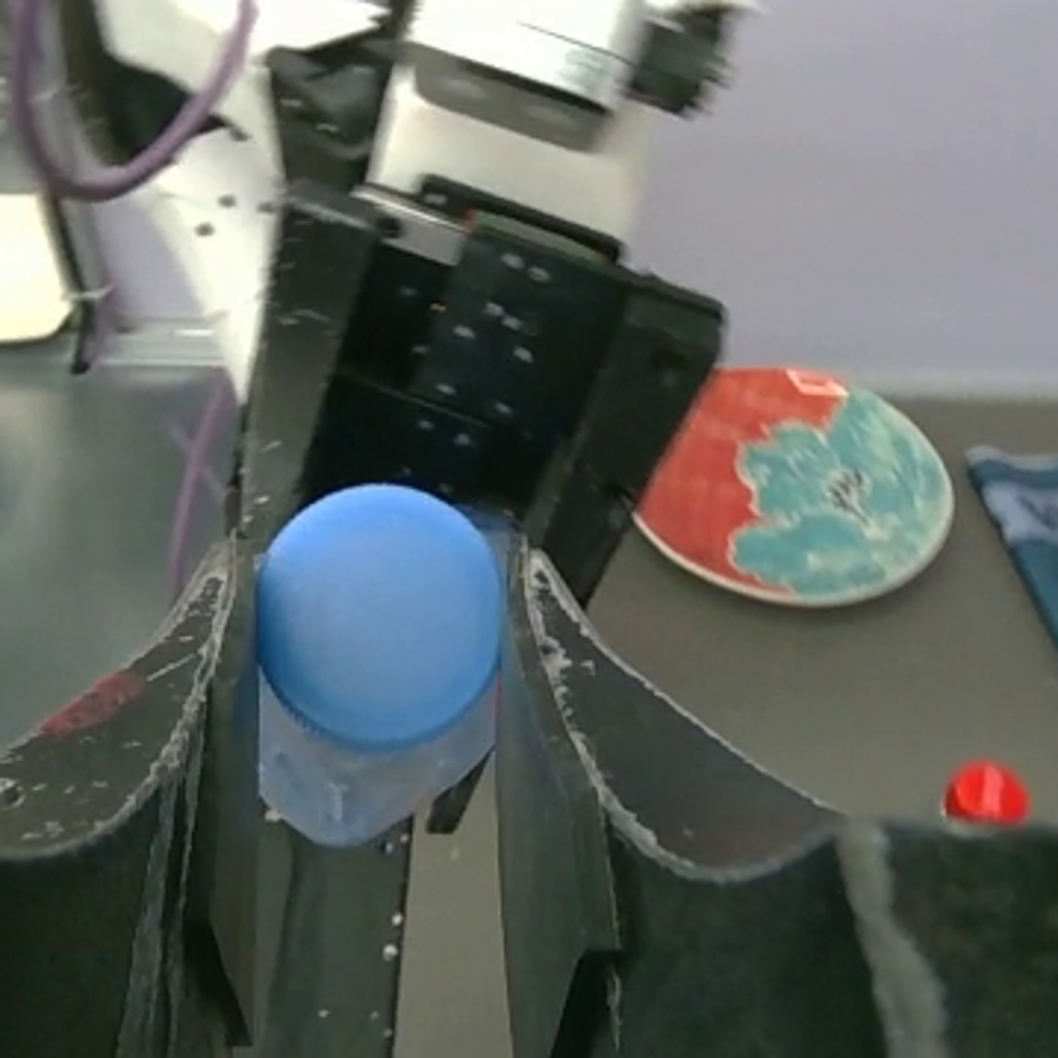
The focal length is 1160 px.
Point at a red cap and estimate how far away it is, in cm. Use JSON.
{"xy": [985, 794], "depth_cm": 45.9}
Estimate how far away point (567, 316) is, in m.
0.253
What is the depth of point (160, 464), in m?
0.841
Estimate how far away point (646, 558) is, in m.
0.759
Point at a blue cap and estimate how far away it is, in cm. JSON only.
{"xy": [381, 584], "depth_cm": 13.7}
